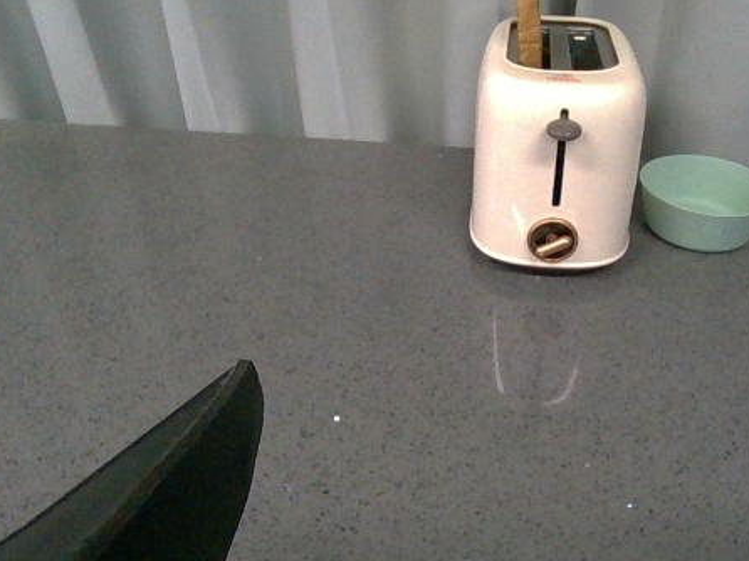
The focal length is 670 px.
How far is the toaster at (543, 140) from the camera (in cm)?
50.7
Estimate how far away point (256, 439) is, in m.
0.10
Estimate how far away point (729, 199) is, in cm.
65.5
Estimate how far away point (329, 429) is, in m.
0.41
